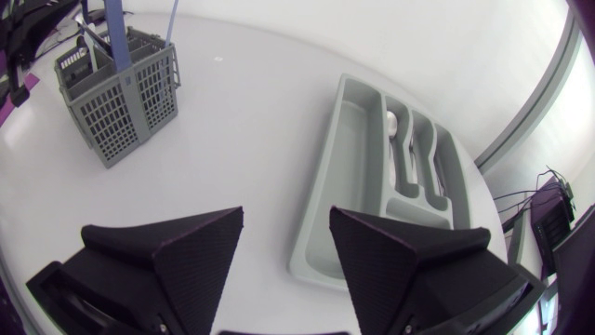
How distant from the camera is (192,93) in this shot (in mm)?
332

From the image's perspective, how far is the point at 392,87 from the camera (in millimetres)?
551

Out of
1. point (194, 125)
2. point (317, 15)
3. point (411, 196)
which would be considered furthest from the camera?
point (317, 15)

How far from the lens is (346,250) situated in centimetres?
9.1

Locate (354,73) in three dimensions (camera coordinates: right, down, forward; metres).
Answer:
(0.182, -0.233, 0.535)

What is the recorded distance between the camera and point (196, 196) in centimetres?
22.5

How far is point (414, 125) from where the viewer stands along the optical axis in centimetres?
39.1

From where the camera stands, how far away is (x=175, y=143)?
26.2cm

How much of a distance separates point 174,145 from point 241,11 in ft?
1.856

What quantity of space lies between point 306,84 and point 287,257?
0.343 metres

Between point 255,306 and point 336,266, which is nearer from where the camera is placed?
point 255,306

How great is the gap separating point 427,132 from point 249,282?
0.414m

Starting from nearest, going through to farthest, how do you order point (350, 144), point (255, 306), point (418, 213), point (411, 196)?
1. point (255, 306)
2. point (418, 213)
3. point (411, 196)
4. point (350, 144)

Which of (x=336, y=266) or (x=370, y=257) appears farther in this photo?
(x=336, y=266)

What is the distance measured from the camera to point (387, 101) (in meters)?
0.379

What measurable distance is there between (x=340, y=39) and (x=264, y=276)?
642 millimetres

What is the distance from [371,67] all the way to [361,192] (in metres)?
0.494

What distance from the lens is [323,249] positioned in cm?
22.0

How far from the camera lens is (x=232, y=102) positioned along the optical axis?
1.107 feet

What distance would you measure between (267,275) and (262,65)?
41.2cm

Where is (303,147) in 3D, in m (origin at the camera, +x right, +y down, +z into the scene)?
(0.021, -0.014, 0.311)

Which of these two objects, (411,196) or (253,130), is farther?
(253,130)

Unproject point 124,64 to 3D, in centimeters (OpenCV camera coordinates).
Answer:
(-17.3, -9.7, 15.5)
